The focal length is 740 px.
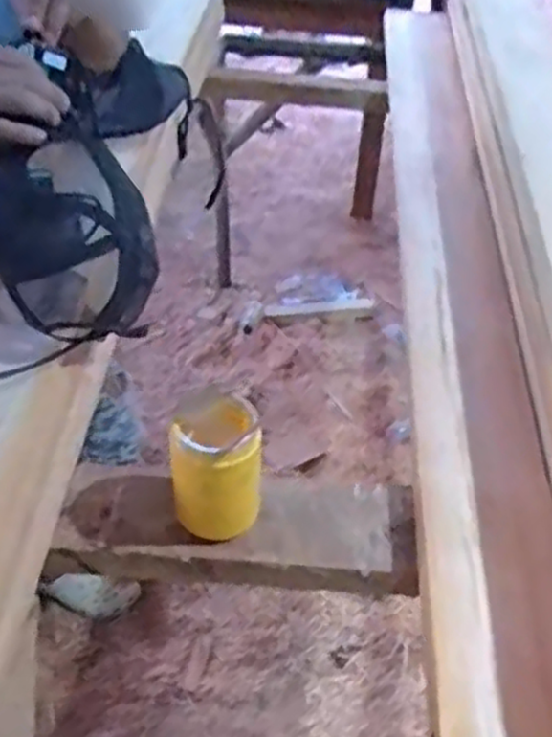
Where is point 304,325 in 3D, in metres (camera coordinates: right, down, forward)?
(0.093, -0.128, 2.396)

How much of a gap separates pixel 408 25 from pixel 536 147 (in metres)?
0.978

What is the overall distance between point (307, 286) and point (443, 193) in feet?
4.302

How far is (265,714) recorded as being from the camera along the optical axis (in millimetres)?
1460

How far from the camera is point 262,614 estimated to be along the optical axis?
1.620 m

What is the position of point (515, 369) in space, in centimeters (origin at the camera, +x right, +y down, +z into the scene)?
(31.9, 0.3, 98.5)

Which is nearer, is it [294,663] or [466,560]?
[466,560]

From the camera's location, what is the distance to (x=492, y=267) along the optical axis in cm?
116.3

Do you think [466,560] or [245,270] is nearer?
[466,560]

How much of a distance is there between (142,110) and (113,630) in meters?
1.055

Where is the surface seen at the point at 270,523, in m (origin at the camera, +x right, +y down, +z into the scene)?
(-0.006, 0.176, 0.830)

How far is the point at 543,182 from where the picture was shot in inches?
42.12

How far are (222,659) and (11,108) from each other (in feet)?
3.895

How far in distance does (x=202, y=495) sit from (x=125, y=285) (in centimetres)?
24.9

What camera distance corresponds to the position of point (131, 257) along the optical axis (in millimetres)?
797

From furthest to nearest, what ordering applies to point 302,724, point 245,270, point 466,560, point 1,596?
point 245,270
point 302,724
point 466,560
point 1,596

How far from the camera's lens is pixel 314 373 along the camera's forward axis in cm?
224.9

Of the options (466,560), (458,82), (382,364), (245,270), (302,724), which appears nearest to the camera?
(466,560)

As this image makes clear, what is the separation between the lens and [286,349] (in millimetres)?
2309

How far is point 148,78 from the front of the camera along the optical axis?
1.291 m

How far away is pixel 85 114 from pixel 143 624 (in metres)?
1.127

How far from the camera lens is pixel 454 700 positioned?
64.8cm

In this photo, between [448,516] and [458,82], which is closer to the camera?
[448,516]
